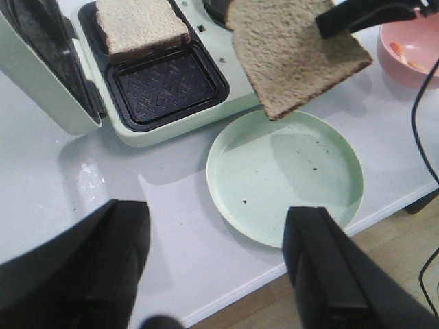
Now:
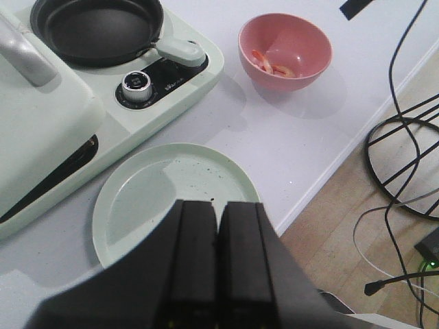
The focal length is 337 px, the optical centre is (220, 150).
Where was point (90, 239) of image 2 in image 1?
[202, 171]
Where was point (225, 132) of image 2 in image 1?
[342, 114]
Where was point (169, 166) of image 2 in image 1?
[281, 130]
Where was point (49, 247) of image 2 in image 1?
[169, 166]
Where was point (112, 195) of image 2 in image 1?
[228, 140]
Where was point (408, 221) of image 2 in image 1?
out of view
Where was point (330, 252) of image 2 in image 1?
[414, 292]
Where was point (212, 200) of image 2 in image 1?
[314, 169]
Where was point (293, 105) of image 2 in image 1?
[421, 105]
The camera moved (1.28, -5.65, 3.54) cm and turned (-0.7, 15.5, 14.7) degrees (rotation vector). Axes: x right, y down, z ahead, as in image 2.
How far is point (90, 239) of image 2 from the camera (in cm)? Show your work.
Same point in image 1: (202, 171)
Lens distortion: small
With the camera's turn undone = (202, 171) rotated by (0.7, -15.5, -14.7) degrees = (114, 184)
Shift in y = 184 - 239 = -55 px
Pixels from centre = 184 - 150 = 34 px
Depth = (focal length * move down - pixels from centre * move ahead) / shift = (337 * (-5.65) - 34 * 3.54) / (-55) = (-1904.05 - 120.36) / (-55) = -2024.41 / (-55) = 36.8 cm
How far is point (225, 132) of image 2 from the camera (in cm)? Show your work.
Same point in image 1: (342, 114)
Lens distortion: small
With the camera's turn undone = (342, 114) rotated by (0.7, -15.5, -14.7) degrees = (234, 95)
Shift in y = 95 - 132 = -37 px
Pixels from centre = 95 - 150 = -55 px
Depth = (focal length * move down - pixels from centre * move ahead) / shift = (337 * (-5.65) - (-55) * 3.54) / (-37) = (-1904.05 - (-194.7)) / (-37) = -1709.35 / (-37) = 46.2 cm
